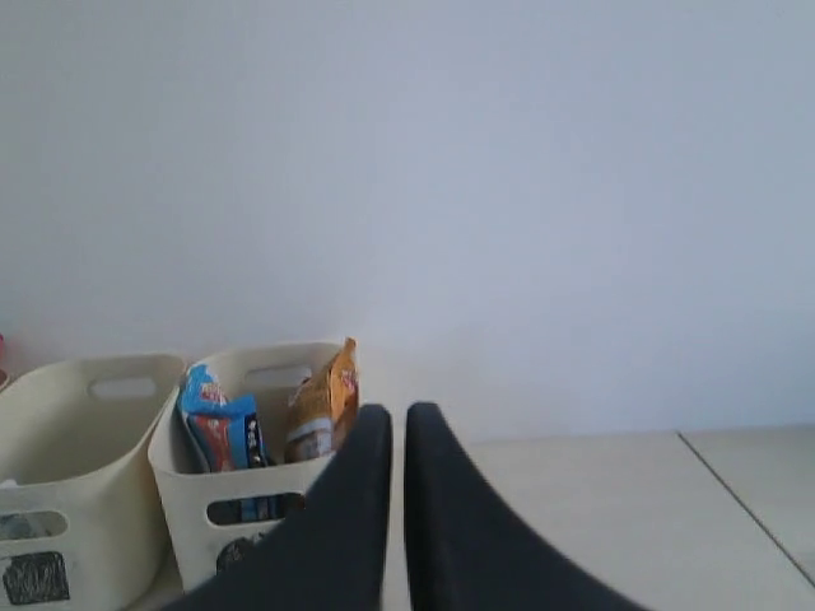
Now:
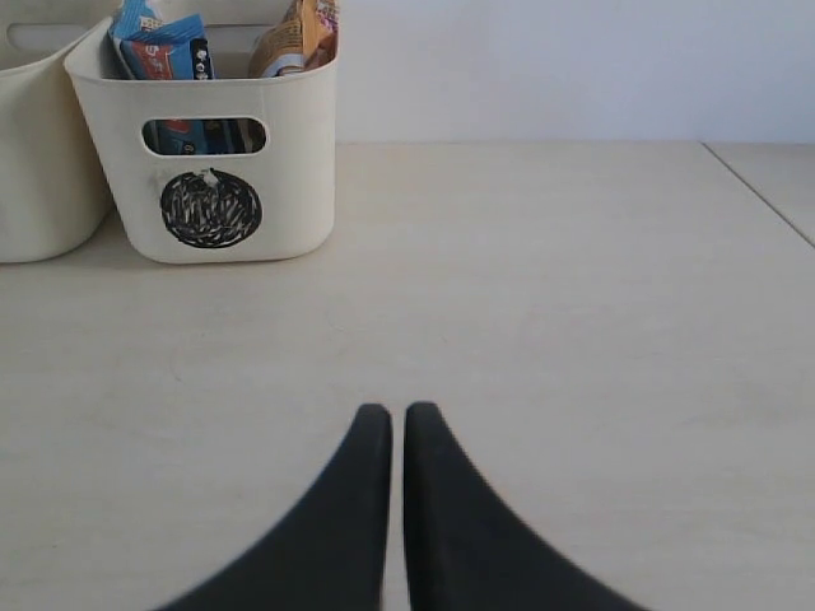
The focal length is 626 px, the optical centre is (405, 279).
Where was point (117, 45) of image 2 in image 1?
[185, 418]
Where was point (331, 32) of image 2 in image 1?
[353, 391]
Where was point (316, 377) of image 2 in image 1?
out of view
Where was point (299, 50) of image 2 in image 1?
[329, 414]
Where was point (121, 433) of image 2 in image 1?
out of view
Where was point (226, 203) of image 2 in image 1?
hidden
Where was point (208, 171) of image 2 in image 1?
[257, 535]
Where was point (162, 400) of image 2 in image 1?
out of view
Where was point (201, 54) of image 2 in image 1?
[252, 424]
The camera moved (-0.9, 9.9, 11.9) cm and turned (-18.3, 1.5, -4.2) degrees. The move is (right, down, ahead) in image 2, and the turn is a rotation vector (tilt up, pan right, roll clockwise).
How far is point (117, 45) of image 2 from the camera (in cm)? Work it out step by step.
In image 1: (185, 418)
Lens distortion: small
Corrected for the turn = (185, 418) rotated by (18.3, -1.5, 4.2) degrees = (168, 199)
Disparity in y = 199 - 45 = 154 px
Pixels from centre = 199 - 279 = -80 px
Depth = (focal length * move down - pixels from centre * move ahead) / disparity = (626 * 9.9 - (-80) * 11.9) / 154 = (6197.4 - (-952)) / 154 = 7149.4 / 154 = 46.4 cm
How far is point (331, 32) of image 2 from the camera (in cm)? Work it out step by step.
In image 1: (353, 391)
Lens distortion: small
Corrected for the turn = (353, 391) rotated by (18.3, -1.5, 4.2) degrees = (336, 185)
Disparity in y = 185 - 32 = 153 px
Pixels from centre = 185 - 279 = -94 px
Depth = (focal length * move down - pixels from centre * move ahead) / disparity = (626 * 9.9 - (-94) * 11.9) / 153 = (6197.4 - (-1118.6)) / 153 = 7316 / 153 = 47.8 cm
